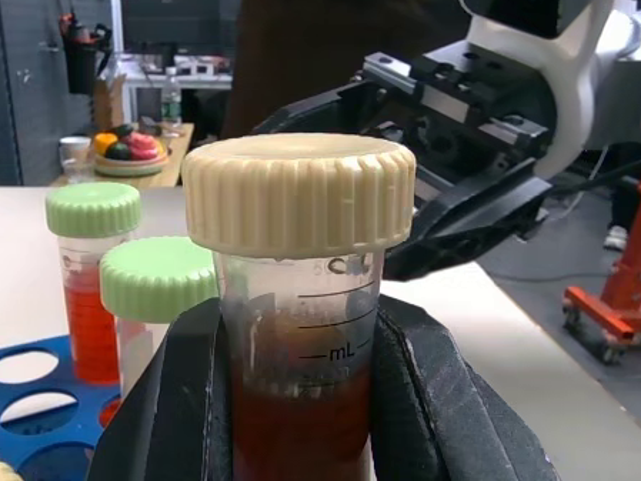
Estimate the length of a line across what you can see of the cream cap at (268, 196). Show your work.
Actual span ≈ 3.0 cm
Opposite edges: (186, 196), (413, 196)
Span in the image = 413 − 186 = 227 px
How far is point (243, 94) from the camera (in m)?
0.809
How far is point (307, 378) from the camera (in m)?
0.078
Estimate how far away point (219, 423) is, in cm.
7.1
